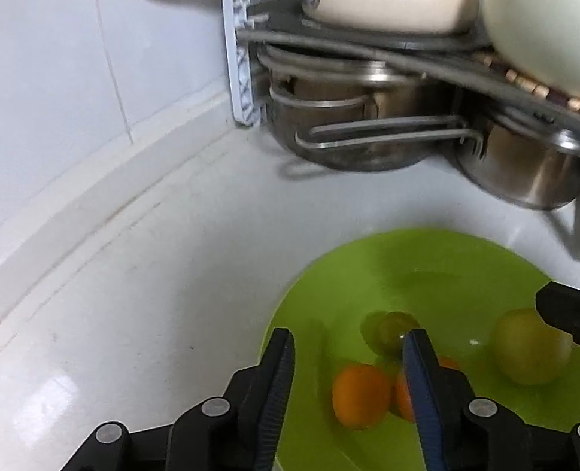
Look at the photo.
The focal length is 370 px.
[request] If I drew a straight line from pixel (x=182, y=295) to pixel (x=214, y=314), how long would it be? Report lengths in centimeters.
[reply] 3.2 cm.
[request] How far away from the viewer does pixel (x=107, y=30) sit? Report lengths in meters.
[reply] 0.255 m.
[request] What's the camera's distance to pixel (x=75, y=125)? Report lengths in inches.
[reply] 10.9 in.
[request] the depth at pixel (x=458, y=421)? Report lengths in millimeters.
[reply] 62 mm.
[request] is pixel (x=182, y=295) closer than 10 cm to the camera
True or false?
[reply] False.
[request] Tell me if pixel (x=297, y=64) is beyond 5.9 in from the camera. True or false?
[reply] True.
